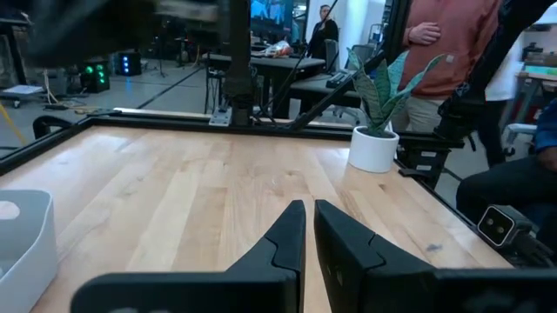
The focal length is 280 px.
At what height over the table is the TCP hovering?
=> 18.2 cm
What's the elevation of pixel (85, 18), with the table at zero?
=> 24.3 cm
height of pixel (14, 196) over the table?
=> 8.7 cm
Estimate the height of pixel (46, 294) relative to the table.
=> 0.0 cm
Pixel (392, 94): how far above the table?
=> 16.3 cm
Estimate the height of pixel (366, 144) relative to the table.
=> 5.7 cm
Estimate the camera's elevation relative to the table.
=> 24.1 cm
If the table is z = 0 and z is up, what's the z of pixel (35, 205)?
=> 8.0 cm
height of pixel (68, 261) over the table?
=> 0.0 cm
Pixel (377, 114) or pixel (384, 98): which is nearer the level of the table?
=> pixel (377, 114)
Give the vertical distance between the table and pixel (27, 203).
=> 8.1 cm
